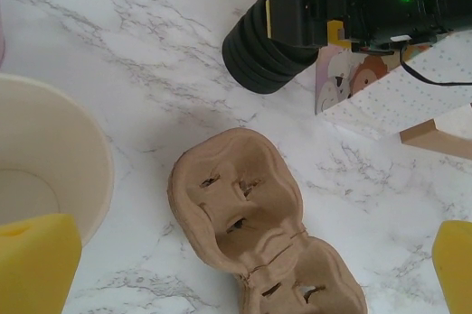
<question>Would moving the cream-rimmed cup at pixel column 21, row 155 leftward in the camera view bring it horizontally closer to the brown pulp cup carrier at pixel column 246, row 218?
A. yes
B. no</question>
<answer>B</answer>
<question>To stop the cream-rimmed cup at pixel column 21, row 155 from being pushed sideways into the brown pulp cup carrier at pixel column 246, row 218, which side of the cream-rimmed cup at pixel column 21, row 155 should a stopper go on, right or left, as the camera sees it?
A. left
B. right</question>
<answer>B</answer>
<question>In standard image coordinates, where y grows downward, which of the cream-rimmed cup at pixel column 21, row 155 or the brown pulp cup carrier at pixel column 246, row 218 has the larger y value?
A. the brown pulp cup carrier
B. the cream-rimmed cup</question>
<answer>A</answer>
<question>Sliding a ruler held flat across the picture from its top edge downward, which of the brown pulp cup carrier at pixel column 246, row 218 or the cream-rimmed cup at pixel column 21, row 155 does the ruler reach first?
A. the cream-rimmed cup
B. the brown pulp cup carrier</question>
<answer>A</answer>
